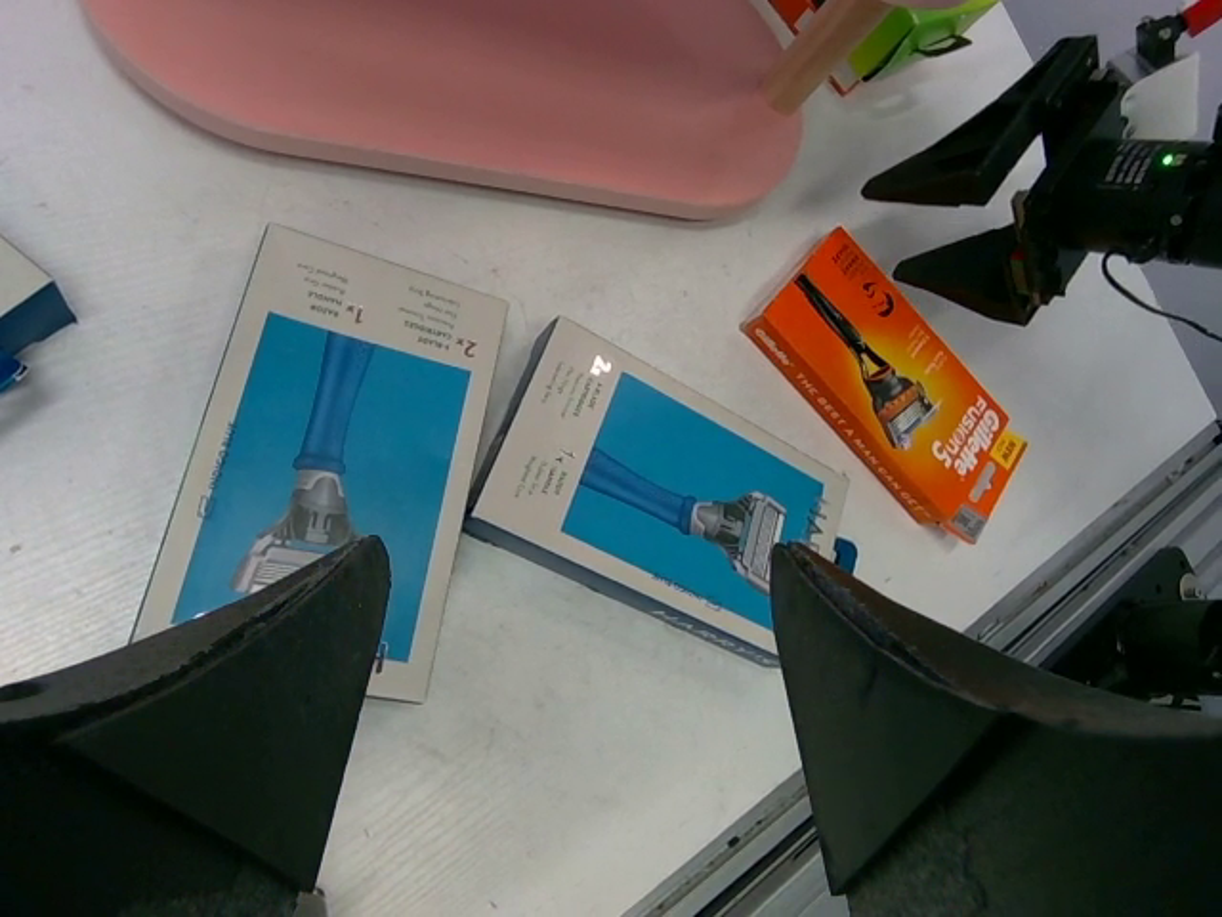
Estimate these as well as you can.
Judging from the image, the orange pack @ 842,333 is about 195 mm long.
